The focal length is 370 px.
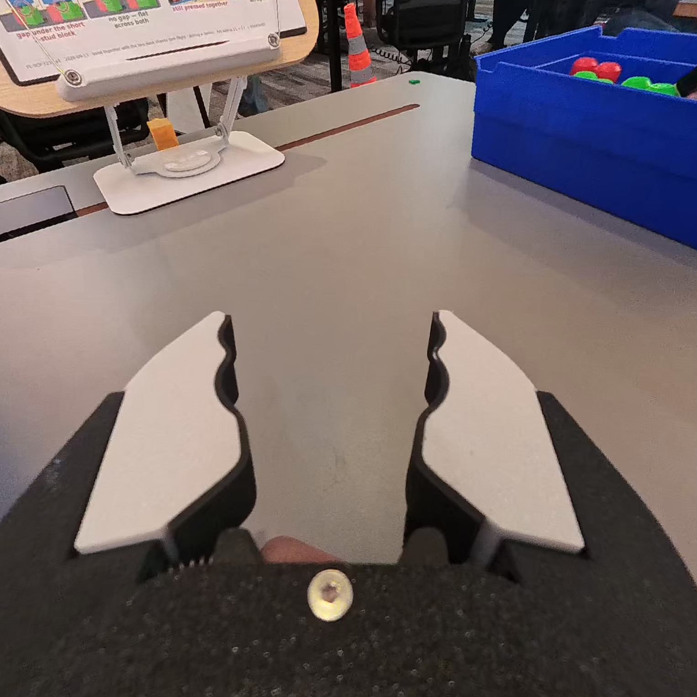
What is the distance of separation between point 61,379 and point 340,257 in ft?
0.781

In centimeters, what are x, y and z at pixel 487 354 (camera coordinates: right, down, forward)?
(3.8, 0.1, 10.3)

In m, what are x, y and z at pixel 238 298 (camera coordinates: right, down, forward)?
(-0.094, -0.043, 0.306)

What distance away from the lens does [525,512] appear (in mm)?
65

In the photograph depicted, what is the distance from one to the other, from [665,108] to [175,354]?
38.5 cm

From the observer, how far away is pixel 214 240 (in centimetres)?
36.6

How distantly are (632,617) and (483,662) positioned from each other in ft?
0.080

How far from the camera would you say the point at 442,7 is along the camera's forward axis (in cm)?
231.4

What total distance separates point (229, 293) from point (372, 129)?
1.300 ft

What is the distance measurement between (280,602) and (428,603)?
0.019 m

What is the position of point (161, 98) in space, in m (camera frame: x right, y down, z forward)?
(-1.131, -1.503, 2.119)

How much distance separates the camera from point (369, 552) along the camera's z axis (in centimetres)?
17.9

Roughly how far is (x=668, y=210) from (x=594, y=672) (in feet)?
1.301

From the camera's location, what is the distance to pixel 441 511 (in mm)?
70

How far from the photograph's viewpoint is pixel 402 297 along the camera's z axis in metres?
0.297

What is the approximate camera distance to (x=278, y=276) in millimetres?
321

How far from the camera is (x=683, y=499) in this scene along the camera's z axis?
191mm

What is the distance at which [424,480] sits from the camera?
0.234 ft
